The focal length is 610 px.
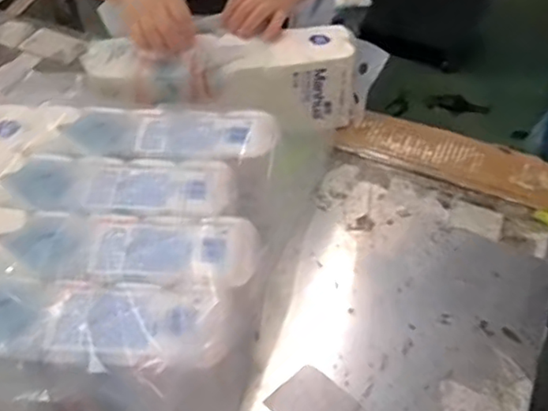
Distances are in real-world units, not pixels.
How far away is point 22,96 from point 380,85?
160.2 centimetres

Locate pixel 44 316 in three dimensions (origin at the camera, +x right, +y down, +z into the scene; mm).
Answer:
(-221, 107, 573)

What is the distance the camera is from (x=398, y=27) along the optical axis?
252.2 cm

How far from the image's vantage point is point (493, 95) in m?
2.230

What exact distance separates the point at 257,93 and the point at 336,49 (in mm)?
131

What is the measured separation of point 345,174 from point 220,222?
0.299 metres

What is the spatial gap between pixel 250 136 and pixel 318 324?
0.242 m

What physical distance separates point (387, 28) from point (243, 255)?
2091mm

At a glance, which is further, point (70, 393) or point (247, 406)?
point (247, 406)

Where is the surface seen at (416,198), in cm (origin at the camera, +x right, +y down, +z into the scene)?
(19.7, -1.0, 88.0)

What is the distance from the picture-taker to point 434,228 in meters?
0.835

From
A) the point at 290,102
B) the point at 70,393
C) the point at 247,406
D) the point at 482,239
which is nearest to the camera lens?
the point at 70,393

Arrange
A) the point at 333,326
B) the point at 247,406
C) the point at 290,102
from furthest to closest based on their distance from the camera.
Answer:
the point at 290,102 → the point at 333,326 → the point at 247,406

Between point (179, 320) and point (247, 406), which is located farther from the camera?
point (247, 406)

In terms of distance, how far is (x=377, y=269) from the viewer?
2.593ft

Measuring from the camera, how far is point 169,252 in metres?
0.638

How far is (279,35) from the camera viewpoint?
2.975 ft

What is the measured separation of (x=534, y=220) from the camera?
84.5cm

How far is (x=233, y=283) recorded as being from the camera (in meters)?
0.605

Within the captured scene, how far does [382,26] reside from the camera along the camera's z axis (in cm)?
251.2

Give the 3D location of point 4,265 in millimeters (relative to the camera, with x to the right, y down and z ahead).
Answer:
(-286, 64, 627)

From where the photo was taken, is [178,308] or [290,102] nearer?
[178,308]

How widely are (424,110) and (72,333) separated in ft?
6.182
